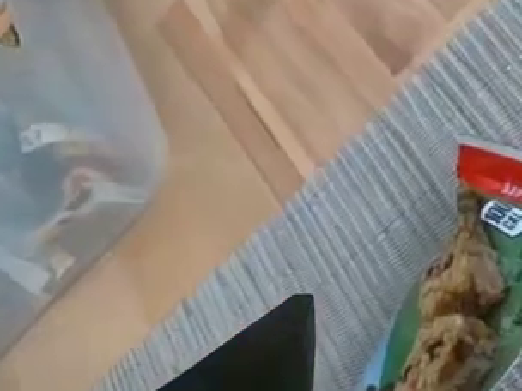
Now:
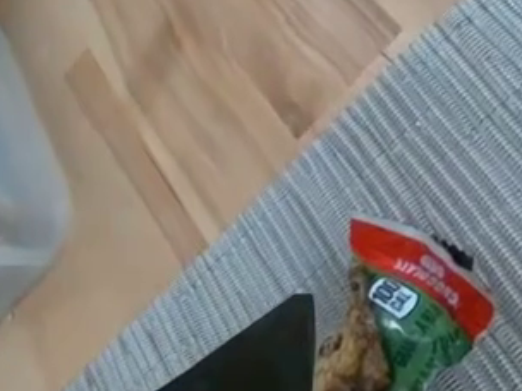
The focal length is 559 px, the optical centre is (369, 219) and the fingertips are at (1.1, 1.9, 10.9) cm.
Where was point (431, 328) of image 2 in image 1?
out of view
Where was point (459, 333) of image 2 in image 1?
out of view
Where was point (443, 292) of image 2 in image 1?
out of view
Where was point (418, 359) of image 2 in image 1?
out of view
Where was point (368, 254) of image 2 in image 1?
[475, 179]
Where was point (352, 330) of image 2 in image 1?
[463, 249]
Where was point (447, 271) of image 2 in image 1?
out of view
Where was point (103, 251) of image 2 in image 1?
[200, 190]
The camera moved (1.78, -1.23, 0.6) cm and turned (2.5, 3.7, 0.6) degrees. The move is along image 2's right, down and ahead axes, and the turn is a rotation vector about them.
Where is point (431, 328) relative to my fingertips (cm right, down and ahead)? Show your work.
Same point in image 1: out of view, so can't triangulate
Estimated depth ≈ 12.1 cm
Right of the camera = (x - centre x) * depth / focal length = (431 - 369) * 12.1 / 559 = 1.3 cm
Down from the camera = (y - centre y) * depth / focal length = (328 - 219) * 12.1 / 559 = 2.4 cm
Offset = (right, down, depth) - fingertips = (1.3, 2.4, 12.1) - (1.1, 1.9, 10.9) = (0.2, 0.5, 1.2) cm
Between the fingers? maybe
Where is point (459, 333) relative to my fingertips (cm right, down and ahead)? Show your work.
Same point in image 1: out of view, so can't triangulate
Estimated depth ≈ 12.2 cm
Right of the camera = (x - centre x) * depth / focal length = (459 - 369) * 12.2 / 559 = 2.0 cm
Down from the camera = (y - centre y) * depth / focal length = (333 - 219) * 12.2 / 559 = 2.5 cm
Offset = (right, down, depth) - fingertips = (2.0, 2.5, 12.2) - (1.1, 1.9, 10.9) = (0.9, 0.6, 1.3) cm
Between the fingers? maybe
